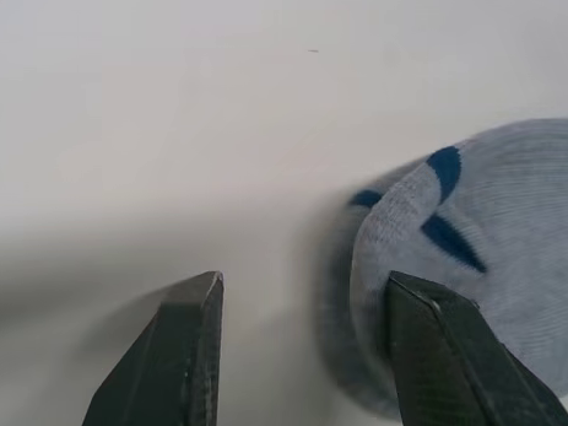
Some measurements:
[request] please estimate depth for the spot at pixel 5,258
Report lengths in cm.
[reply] Around 8.7 cm.
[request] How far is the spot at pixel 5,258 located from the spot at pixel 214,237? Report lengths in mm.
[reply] 42 mm
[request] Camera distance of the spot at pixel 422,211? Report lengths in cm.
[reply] The spot at pixel 422,211 sits about 10.9 cm away.
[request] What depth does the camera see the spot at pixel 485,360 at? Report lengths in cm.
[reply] Estimated at 6.7 cm.
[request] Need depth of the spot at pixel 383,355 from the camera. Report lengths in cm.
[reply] It's roughly 9.4 cm from the lens.
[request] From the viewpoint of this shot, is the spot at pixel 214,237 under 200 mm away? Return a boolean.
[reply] true
